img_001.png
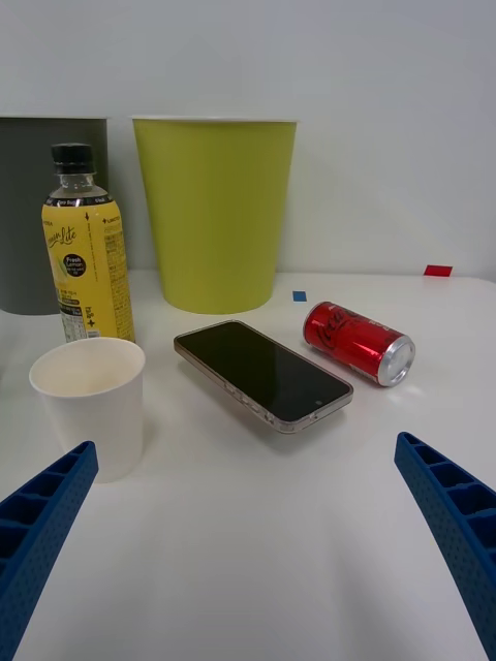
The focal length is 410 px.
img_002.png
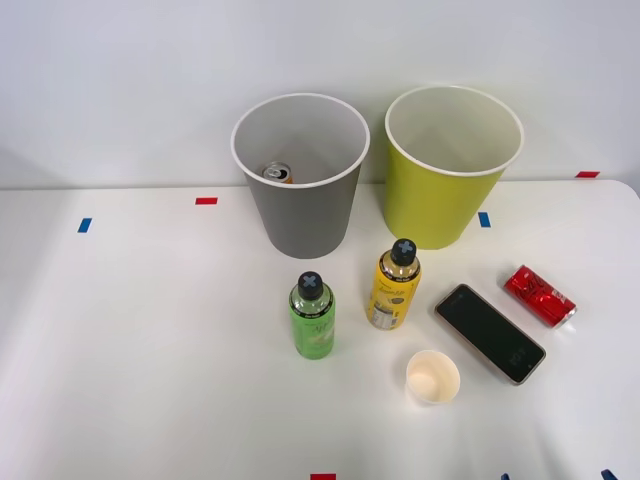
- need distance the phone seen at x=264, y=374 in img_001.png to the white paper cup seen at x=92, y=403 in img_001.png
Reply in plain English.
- They're about 5.8 in apart.
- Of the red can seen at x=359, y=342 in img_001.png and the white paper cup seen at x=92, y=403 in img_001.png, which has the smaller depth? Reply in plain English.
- It's the white paper cup.
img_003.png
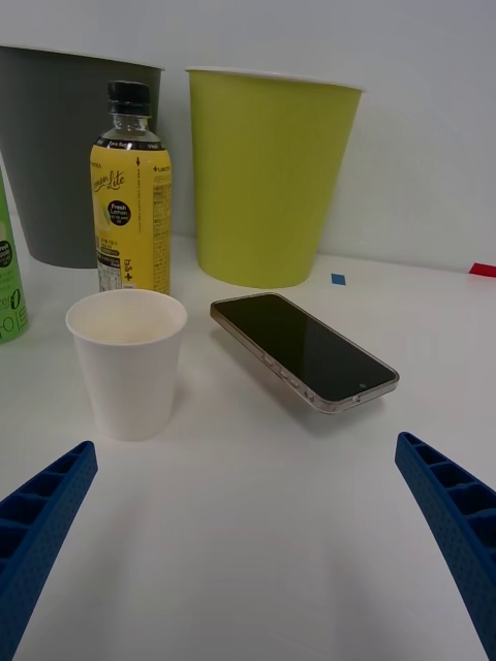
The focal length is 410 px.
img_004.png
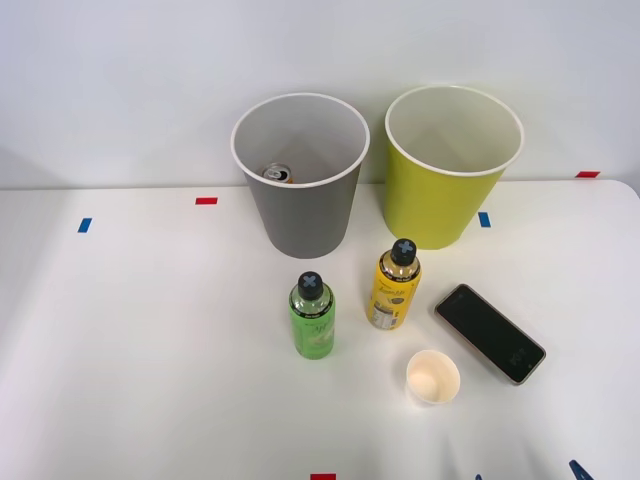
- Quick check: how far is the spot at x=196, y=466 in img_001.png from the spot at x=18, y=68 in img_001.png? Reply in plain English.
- I get 22.6 in.
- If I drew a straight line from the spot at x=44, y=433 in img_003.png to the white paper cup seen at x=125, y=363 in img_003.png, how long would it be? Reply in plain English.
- Around 3.6 in, point to point.
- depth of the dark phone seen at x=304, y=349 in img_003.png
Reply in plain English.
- Roughly 12.6 in.
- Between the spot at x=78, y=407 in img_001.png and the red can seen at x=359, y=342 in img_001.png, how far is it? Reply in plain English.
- The distance is about 10.1 in.
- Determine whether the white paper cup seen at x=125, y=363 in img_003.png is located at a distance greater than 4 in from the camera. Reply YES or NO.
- YES
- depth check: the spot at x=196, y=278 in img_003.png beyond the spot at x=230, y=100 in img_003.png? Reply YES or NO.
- YES
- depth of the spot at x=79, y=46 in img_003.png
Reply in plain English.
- Around 20.9 in.
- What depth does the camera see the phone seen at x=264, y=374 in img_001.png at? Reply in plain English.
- About 13.3 in.
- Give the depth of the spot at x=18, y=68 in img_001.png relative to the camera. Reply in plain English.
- 21.0 in or so.
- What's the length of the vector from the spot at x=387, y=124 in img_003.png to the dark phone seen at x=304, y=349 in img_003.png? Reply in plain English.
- It's about 16.0 in.
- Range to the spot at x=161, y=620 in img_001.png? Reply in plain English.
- 8.0 in.
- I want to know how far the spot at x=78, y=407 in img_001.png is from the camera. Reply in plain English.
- The camera is 9.4 in from the spot at x=78, y=407 in img_001.png.
